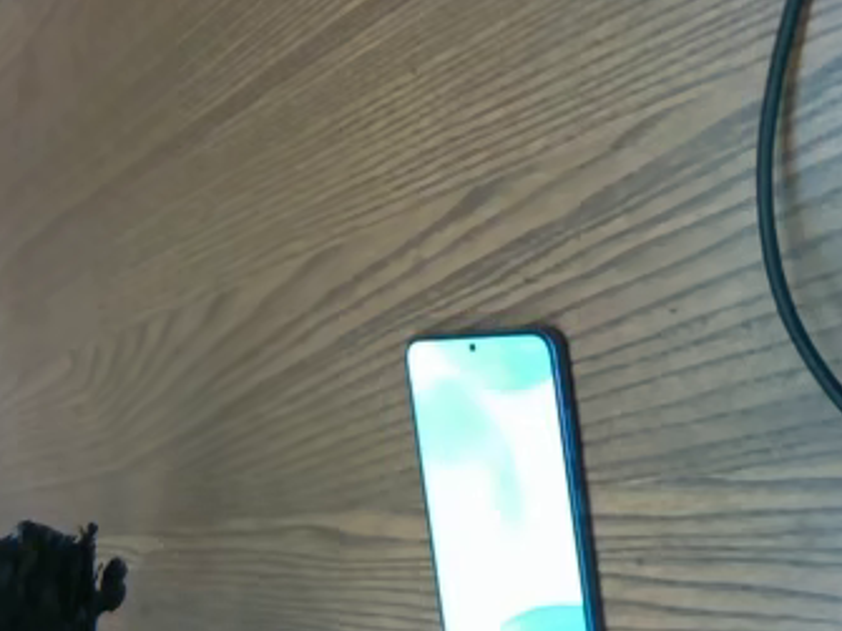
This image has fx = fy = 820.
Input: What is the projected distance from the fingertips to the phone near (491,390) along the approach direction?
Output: Roughly 19.4 centimetres.
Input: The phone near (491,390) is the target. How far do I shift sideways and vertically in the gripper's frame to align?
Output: Left 0.2 centimetres and down 9.8 centimetres.
